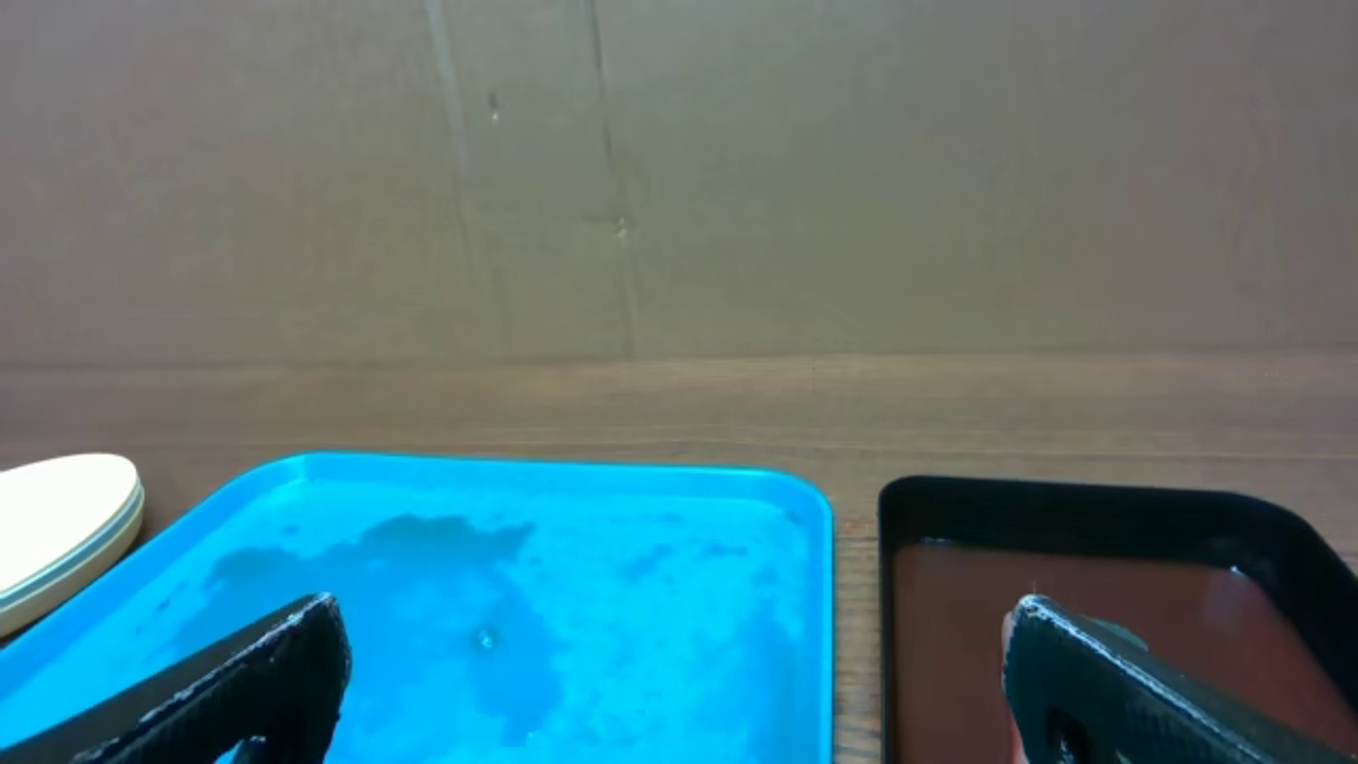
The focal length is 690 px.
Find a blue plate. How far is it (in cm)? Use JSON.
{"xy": [586, 601], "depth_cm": 36.1}
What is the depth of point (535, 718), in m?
0.298
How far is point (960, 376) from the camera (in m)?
0.559
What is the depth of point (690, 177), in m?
0.585
